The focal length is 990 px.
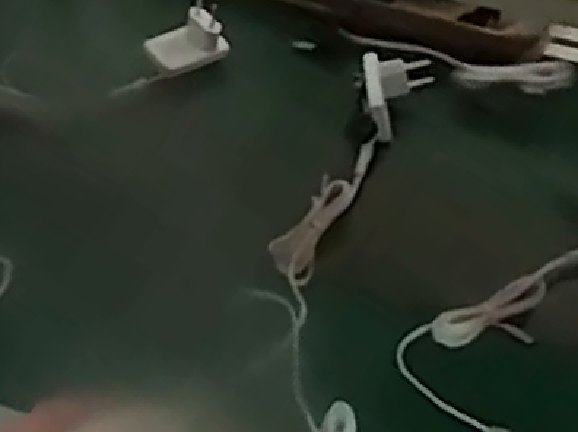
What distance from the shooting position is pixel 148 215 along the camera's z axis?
81.0 centimetres

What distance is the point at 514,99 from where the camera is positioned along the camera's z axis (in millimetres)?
780

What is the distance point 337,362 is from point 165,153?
0.22 metres

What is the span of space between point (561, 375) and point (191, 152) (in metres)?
0.33

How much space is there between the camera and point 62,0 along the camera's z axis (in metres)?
0.88

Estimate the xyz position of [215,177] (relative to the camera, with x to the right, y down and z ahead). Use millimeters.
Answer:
(-61, -32, 807)

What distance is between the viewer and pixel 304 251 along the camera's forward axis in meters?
0.64

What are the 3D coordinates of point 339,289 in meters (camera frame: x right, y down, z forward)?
(0.039, 0.057, 0.804)

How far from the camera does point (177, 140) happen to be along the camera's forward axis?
0.80 meters

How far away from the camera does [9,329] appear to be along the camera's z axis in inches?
32.17

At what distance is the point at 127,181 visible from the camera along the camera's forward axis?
0.81m

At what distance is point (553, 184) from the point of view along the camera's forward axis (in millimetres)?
789

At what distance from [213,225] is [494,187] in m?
0.23

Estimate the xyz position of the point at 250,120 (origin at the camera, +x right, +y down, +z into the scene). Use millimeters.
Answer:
(-32, -78, 800)

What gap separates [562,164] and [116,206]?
0.36m

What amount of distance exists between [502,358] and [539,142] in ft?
0.56

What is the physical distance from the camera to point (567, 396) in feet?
2.57

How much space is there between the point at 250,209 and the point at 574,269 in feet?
0.85
